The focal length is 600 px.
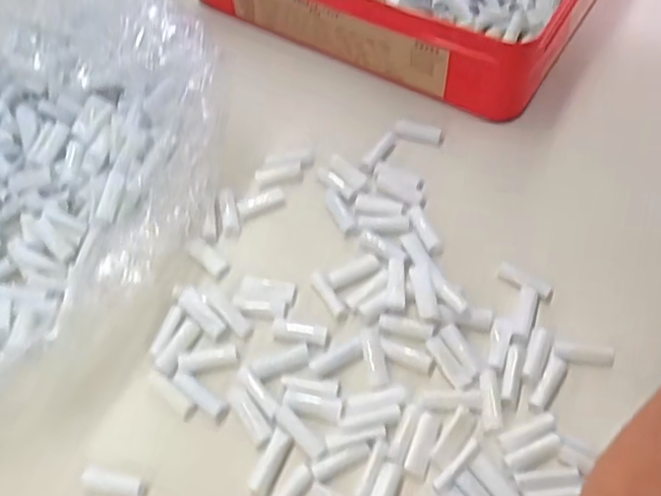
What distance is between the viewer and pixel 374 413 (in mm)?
253

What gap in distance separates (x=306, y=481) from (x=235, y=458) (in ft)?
0.11

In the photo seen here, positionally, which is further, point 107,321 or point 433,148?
point 433,148

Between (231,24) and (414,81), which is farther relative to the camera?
(231,24)

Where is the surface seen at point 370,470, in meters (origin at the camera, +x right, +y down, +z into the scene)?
(0.016, 0.091, 0.244)

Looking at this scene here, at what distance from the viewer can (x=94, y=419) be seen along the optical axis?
26.1 cm

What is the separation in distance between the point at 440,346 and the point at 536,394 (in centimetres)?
4.5

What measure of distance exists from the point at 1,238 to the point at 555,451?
288mm

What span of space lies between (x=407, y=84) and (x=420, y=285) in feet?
0.46

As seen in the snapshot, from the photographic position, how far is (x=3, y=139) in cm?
33.2

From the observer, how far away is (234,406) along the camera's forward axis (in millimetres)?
261

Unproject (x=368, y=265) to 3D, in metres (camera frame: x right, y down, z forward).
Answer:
(0.019, 0.009, 0.295)

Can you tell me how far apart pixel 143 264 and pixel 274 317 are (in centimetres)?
6.5

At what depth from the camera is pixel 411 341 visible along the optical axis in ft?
0.91

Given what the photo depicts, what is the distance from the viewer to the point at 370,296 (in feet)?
0.93

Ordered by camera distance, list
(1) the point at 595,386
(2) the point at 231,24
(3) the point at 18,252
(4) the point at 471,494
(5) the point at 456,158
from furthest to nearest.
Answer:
(2) the point at 231,24
(5) the point at 456,158
(3) the point at 18,252
(1) the point at 595,386
(4) the point at 471,494

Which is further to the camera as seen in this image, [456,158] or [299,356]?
[456,158]

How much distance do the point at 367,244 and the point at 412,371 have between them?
0.07 metres

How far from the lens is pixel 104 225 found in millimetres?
303

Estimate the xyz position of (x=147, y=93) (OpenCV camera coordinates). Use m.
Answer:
(-0.100, -0.084, 0.324)

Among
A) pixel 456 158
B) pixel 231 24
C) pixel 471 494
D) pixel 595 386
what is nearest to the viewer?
pixel 471 494

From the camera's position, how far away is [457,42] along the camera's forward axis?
31.4 centimetres

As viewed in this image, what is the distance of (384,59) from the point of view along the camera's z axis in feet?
1.16
